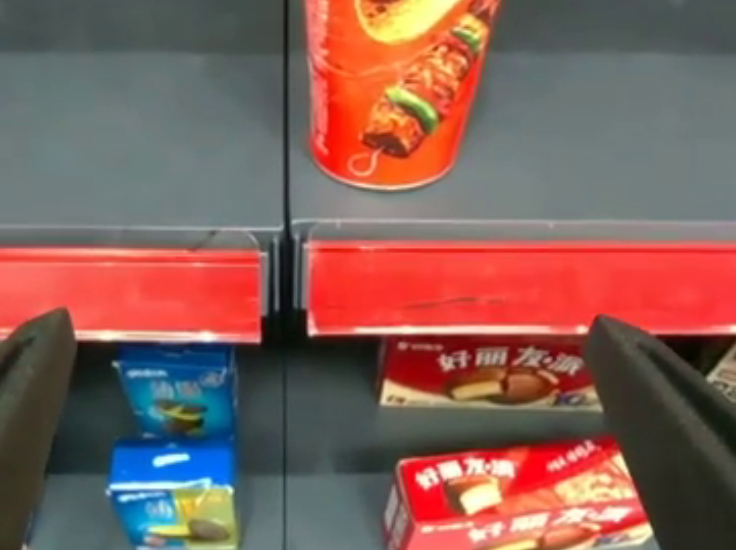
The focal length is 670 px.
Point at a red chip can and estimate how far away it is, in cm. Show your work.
Location: (402, 80)
Edges: (312, 89), (476, 89)
Apparent size = 476 - 312 = 164 px
Physical size ≈ 6.7 cm
Depth = focal length × physical size / apparent size = 670 × 6.7 / 164 = 27.4 cm
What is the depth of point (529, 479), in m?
0.535
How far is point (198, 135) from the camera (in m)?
0.319
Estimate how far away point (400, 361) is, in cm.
63.8
